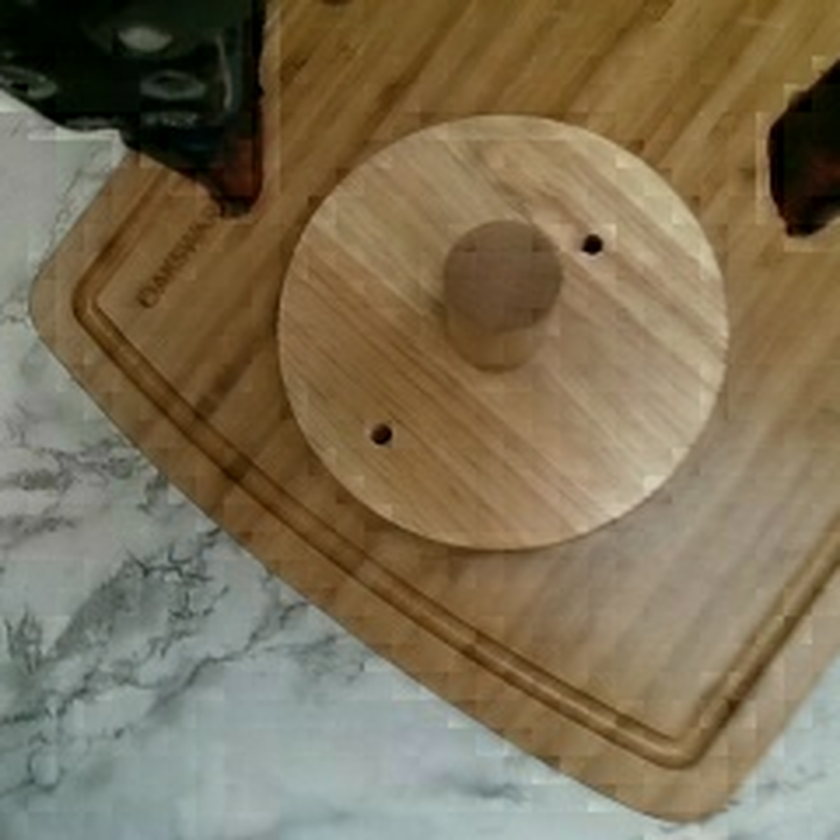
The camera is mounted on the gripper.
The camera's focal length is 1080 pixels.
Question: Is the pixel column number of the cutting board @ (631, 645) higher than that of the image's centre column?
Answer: yes

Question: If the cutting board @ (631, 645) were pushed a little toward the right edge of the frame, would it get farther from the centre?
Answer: yes

